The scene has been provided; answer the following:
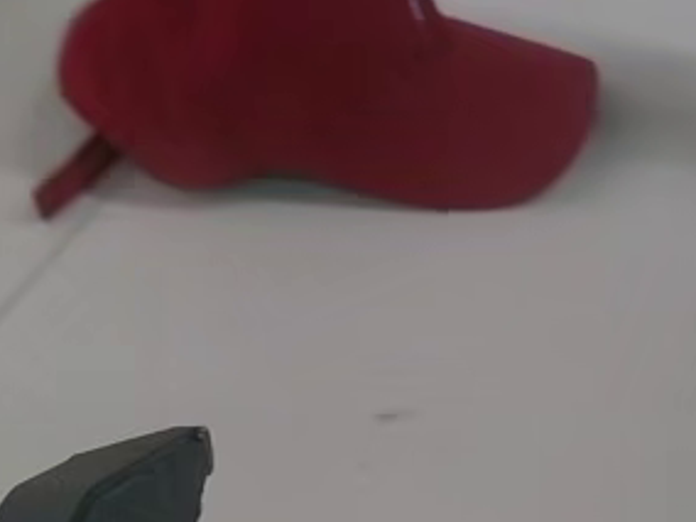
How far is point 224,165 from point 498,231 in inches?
4.68

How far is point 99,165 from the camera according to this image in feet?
1.45

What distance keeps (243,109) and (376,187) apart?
0.209ft

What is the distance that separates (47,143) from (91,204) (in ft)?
0.17

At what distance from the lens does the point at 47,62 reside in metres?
0.52

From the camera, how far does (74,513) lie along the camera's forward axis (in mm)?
73

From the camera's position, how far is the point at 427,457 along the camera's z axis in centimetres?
32.3

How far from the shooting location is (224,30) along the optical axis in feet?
1.35

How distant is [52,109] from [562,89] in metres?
0.24

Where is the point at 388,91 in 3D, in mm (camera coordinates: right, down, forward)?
(19, -73, 438)

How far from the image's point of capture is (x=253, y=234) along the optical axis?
417mm

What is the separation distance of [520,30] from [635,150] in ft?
0.39

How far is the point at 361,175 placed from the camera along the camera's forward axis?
1.407ft

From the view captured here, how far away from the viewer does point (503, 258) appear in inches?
15.93

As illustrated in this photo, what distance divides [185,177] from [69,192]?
0.05 metres

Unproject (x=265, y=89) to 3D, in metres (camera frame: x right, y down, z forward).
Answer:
(-0.033, -0.069, 0.417)

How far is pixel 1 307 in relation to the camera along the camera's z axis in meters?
0.38

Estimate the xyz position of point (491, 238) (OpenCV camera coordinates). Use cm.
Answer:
(6.1, -0.9, 41.3)
